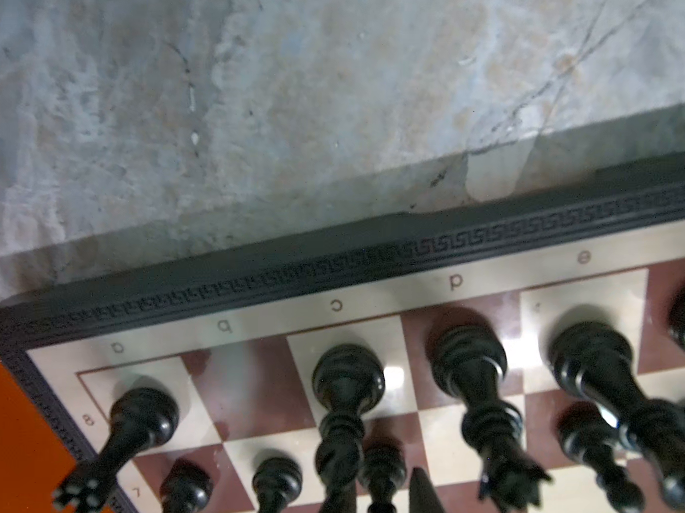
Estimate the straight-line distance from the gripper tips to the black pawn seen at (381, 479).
It measures 0.006 m.

